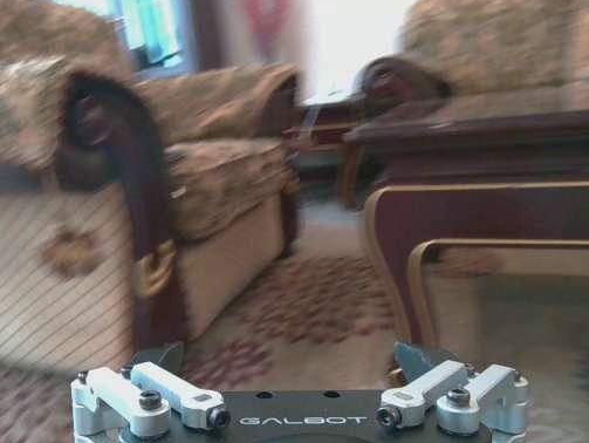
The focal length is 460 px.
Input: Is the armchair @ (64, 182) more distant from the camera than 1.2 feet? Answer yes or no.
Output: Yes
Input: What's the depth of the surface at (201, 33) in this frame? Roughly is fine. Don't use digits.
Output: Nine feet
Input: Seen from the camera, which is farther off, the surface at (358, 193) or the surface at (388, 93)?
Output: The surface at (358, 193)
Input: What's the distance to the surface at (211, 220) from the camera position? Roughly is fine. Don't use digits.
Output: Three feet
